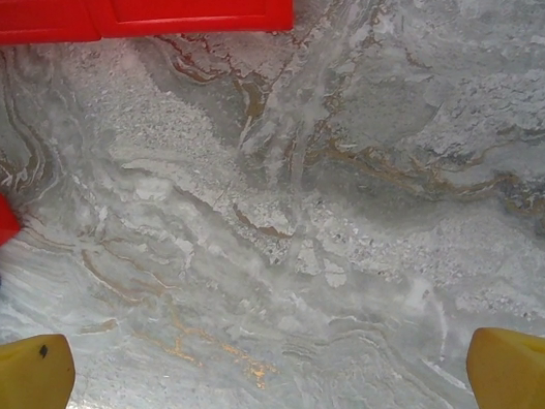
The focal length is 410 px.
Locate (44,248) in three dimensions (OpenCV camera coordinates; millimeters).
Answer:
(-150, 29, 263)

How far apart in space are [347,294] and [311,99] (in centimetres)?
11.9

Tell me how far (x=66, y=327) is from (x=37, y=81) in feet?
0.570

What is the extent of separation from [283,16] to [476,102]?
0.121 m

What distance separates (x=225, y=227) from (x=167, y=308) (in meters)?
0.061

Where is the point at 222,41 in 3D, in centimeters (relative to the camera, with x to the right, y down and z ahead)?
(-3.3, -10.8, 26.4)

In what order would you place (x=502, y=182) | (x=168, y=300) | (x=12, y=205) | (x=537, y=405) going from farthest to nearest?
(x=12, y=205)
(x=168, y=300)
(x=502, y=182)
(x=537, y=405)

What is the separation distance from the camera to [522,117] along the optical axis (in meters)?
0.228

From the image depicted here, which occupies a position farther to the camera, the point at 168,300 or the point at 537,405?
the point at 168,300

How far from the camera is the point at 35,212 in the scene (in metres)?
0.268

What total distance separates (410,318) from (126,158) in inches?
7.83

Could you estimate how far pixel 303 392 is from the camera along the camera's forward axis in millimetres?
225

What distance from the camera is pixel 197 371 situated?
0.776ft

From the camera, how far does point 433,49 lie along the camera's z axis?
242mm

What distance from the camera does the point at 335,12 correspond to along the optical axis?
25.5 cm

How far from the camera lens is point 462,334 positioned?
21.7 centimetres

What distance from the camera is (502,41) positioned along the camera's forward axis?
23.6cm

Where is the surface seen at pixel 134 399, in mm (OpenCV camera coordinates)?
(-82, 116, 240)

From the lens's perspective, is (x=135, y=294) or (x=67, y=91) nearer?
(x=135, y=294)

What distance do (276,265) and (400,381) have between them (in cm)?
9.2

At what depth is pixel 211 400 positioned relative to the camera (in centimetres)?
23.3

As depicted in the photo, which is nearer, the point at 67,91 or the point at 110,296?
the point at 110,296

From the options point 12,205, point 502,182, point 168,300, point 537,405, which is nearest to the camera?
point 537,405
